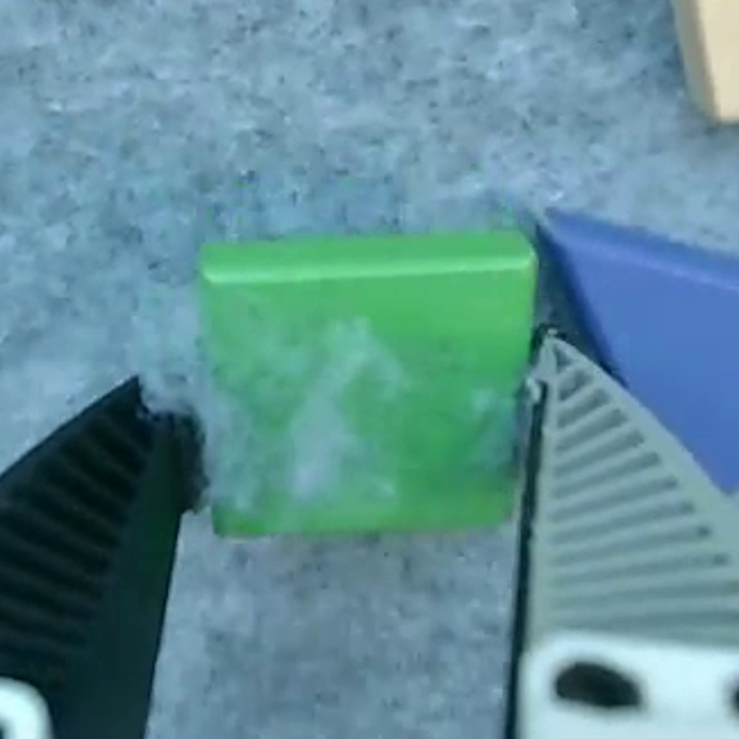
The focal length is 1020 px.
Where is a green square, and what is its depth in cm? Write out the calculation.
Position in the image: (367, 355)
Edge pixels: (212, 388), (521, 379)
Apparent span = √((521 − 212)² + (388 − 379)²) = 309 px
Actual span ≈ 3.5 cm
Depth = focal length × actual span / apparent span = 1020 × 3.5 / 309 = 11.6 cm
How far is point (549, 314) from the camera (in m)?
0.13
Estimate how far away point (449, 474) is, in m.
0.12
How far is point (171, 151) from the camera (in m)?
0.12
